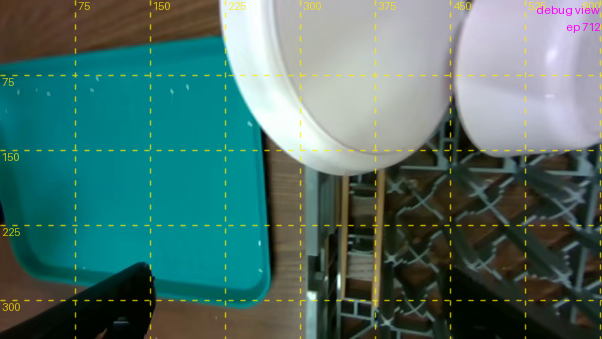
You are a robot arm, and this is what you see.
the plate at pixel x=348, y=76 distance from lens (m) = 0.16
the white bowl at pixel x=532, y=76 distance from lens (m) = 0.15
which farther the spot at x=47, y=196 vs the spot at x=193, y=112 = spot at x=47, y=196
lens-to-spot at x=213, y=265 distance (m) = 0.37
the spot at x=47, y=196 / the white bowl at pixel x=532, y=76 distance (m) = 0.56
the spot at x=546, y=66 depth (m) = 0.15
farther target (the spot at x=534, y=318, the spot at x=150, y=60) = spot at x=150, y=60
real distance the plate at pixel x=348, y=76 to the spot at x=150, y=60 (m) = 0.27
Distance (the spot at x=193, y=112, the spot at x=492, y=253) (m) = 0.32
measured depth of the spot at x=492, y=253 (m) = 0.26
